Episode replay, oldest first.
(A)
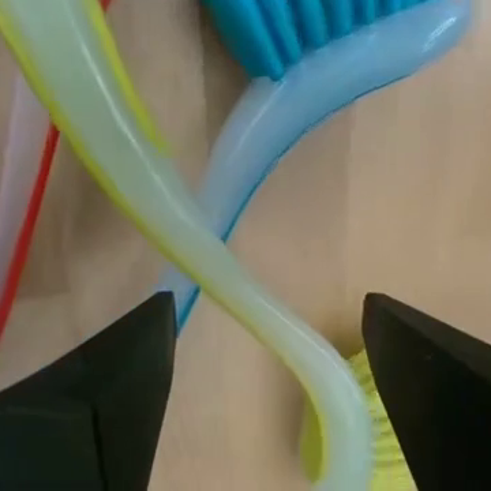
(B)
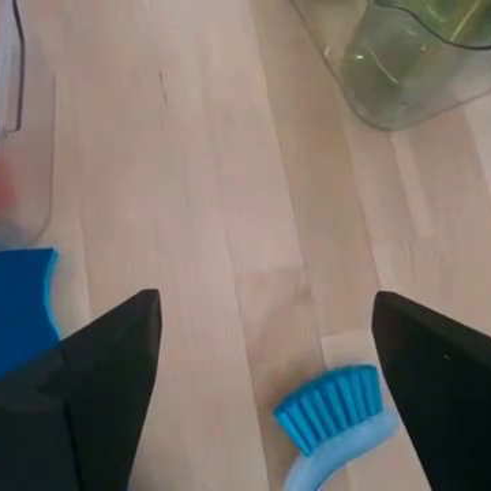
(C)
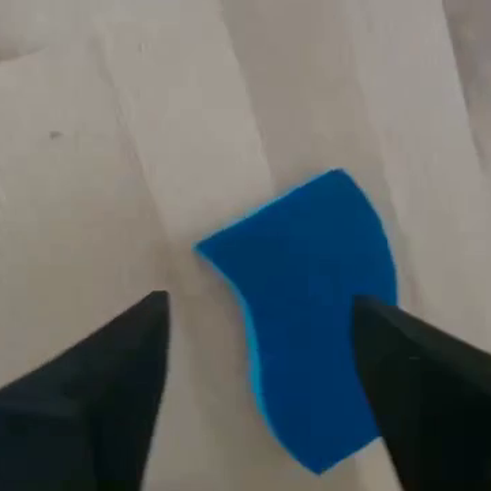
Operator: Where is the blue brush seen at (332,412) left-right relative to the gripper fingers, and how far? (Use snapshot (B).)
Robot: Right by 5.2 centimetres
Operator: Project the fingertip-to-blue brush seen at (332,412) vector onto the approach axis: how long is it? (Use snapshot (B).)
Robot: 10.4 centimetres
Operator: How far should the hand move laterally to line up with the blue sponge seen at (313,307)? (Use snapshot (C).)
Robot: Right by 2.5 centimetres
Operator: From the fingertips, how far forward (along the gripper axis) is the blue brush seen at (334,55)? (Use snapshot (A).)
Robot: 2.3 centimetres
